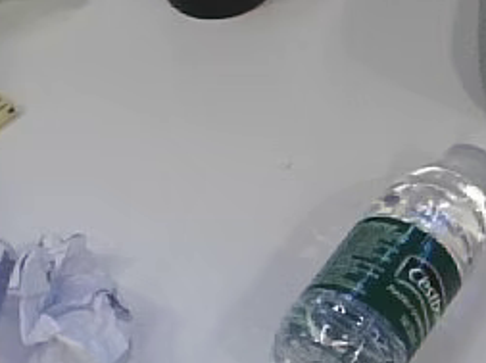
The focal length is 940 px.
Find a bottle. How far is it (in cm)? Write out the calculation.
Location: (371, 306)
Edge pixels: (345, 240), (444, 309)
Apparent size = √((444 - 345)² + (309 - 240)²) = 121 px
Physical size ≈ 5.7 cm
Distance = focal length · physical size / apparent size = 940 · 5.7 / 121 = 44.3 cm
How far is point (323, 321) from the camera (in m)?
0.429
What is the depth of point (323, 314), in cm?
43.0
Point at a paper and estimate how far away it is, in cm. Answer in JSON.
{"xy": [4, 352], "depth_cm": 50.2}
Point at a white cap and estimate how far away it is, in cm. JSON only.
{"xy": [473, 162], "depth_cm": 48.6}
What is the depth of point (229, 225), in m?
0.543
